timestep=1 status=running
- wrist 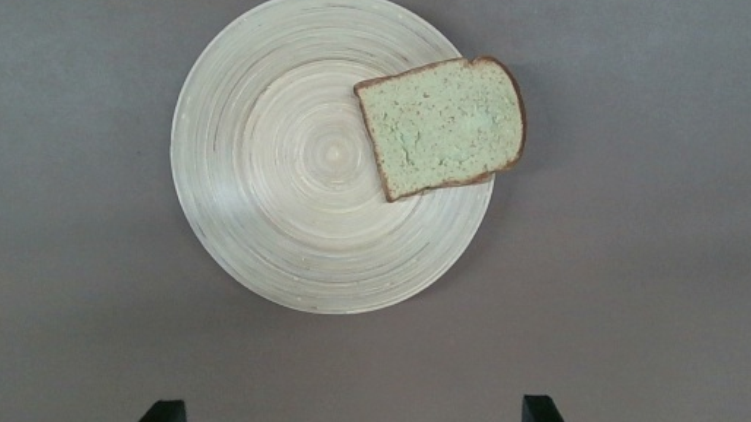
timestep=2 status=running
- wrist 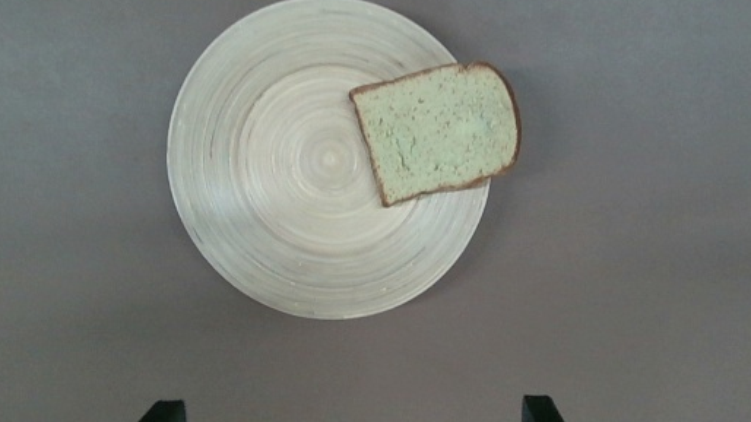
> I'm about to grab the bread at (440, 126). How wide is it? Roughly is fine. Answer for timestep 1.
141 millimetres.
